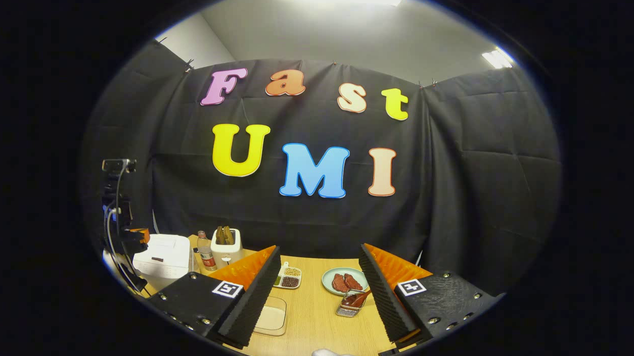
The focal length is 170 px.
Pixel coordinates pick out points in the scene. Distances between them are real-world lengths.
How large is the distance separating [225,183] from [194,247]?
44.5 cm

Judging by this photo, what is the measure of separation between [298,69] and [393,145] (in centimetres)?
82.3

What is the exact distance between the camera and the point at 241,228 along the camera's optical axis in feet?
2.54

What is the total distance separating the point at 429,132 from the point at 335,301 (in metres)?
1.23

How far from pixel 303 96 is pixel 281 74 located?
0.826 ft

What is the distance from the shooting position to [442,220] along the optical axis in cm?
71.3

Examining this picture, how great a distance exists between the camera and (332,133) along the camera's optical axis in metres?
0.84

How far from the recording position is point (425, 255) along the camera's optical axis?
73.8cm

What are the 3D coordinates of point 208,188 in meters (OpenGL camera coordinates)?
(-0.593, -0.060, -0.745)

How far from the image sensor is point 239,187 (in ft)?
2.54

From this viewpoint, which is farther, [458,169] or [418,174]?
[418,174]

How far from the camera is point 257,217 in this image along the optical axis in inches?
30.97

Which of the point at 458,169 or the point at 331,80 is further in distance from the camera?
the point at 331,80

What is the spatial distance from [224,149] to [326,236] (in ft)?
2.50

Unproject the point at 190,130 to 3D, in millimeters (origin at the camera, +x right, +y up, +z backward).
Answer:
(-762, 327, -715)

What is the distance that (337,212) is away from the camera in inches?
32.96

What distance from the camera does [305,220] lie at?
818mm

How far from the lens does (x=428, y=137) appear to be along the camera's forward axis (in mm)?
905

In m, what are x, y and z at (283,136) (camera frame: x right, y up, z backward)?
(-0.172, 0.244, -0.808)

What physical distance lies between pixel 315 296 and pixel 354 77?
1.37 meters
